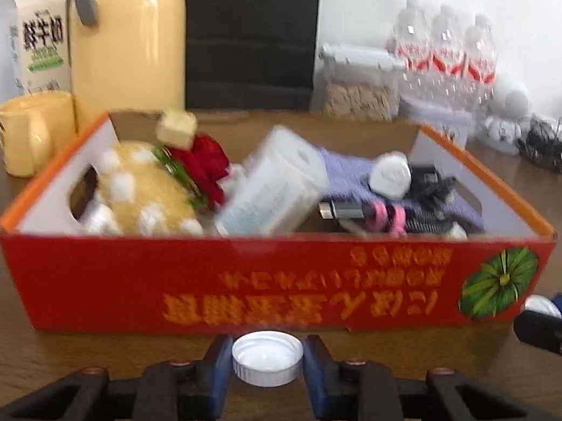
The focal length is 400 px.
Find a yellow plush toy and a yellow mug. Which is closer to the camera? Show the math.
Yellow plush toy: at (147, 201), depth ~ 22.5 cm
Yellow mug: at (36, 125), depth ~ 34.2 cm
Compare the depths: 22.5 < 34.2
Closer: yellow plush toy
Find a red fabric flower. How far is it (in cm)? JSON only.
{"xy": [207, 164], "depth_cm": 24.6}
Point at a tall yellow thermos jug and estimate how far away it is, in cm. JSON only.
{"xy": [126, 19], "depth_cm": 35.4}
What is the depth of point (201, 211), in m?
0.255
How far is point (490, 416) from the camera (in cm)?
7.6
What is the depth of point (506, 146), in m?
0.612
